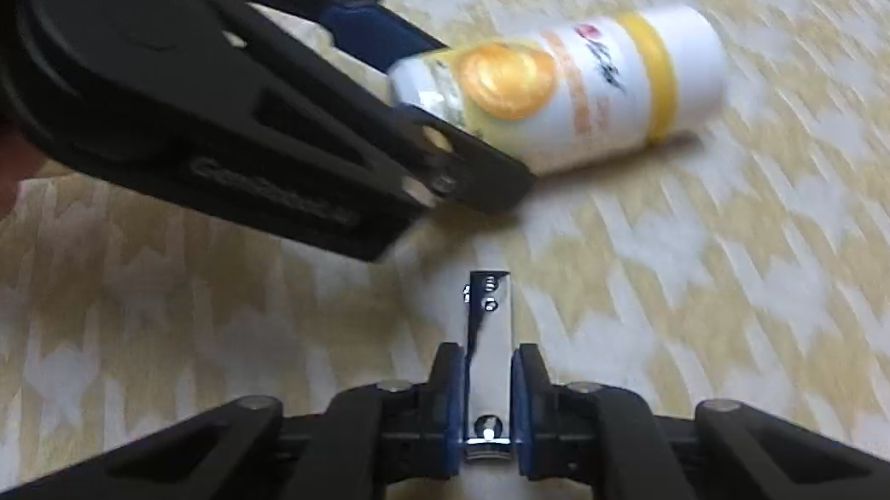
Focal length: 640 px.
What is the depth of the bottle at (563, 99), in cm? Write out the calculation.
Actual size ≈ 4.3 cm
Edges: (549, 29), (577, 164)
Apparent size = √((577 − 549)² + (164 − 29)²) = 138 px
Depth = focal length × actual size / apparent size = 640 × 4.3 / 138 = 19.9 cm
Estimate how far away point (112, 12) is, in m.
0.085
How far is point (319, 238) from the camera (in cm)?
12.0
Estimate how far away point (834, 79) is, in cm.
25.2
